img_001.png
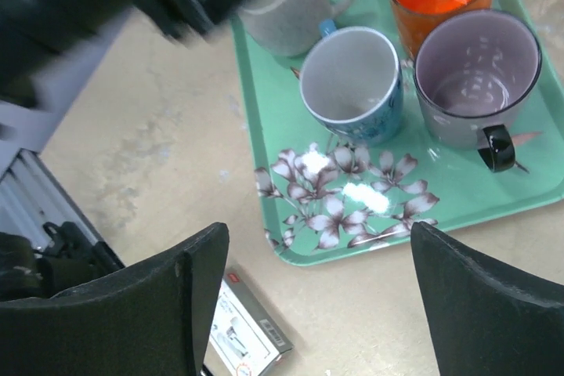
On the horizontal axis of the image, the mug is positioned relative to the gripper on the right.
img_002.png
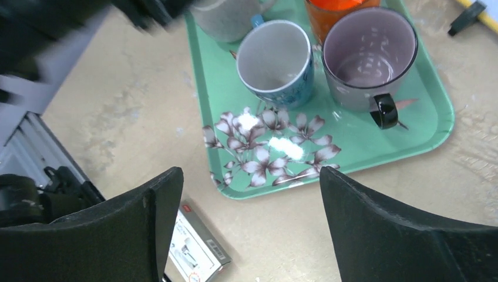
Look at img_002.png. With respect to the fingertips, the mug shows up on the right side of the frame.
